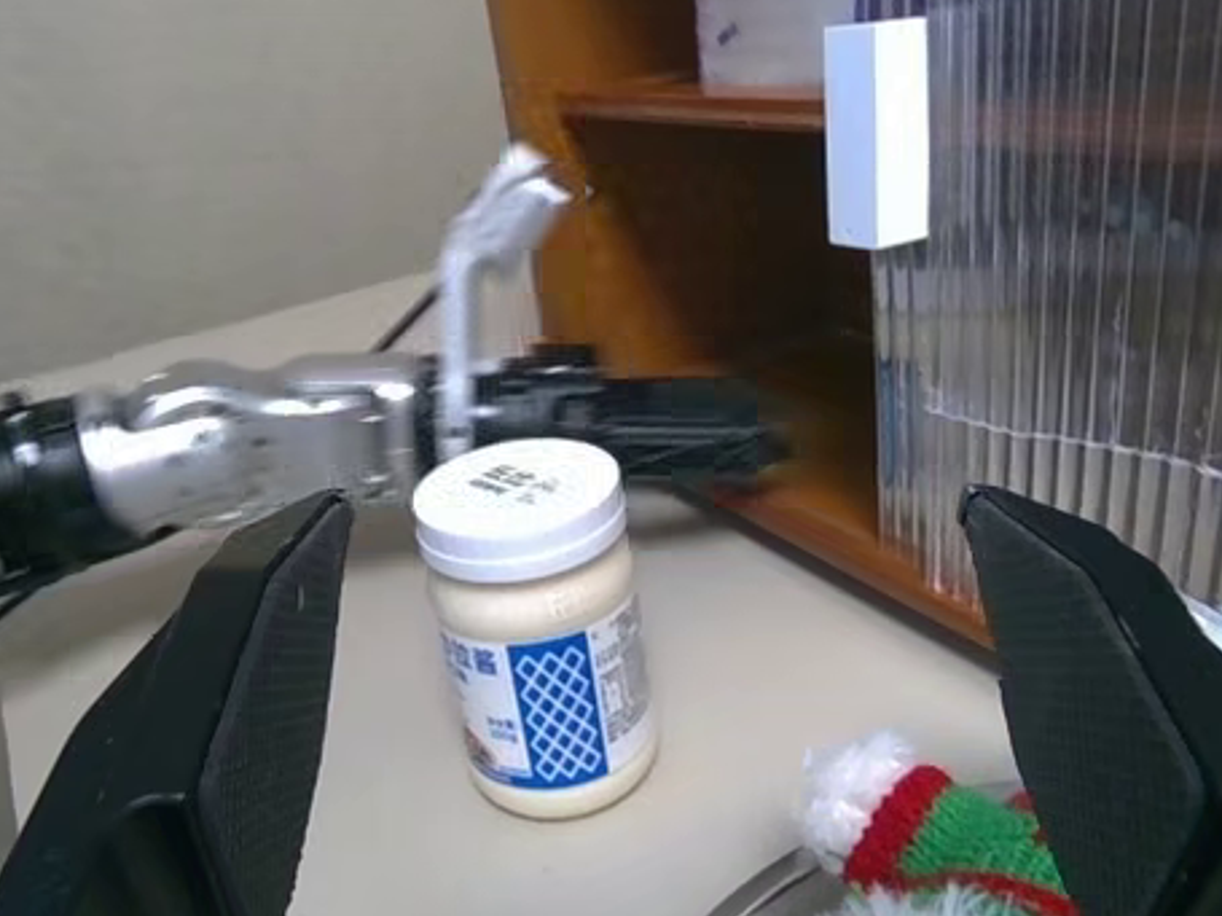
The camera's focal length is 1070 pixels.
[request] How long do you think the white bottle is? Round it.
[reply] 11 centimeters
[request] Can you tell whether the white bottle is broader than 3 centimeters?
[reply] yes
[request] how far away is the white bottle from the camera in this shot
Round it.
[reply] 27 centimeters
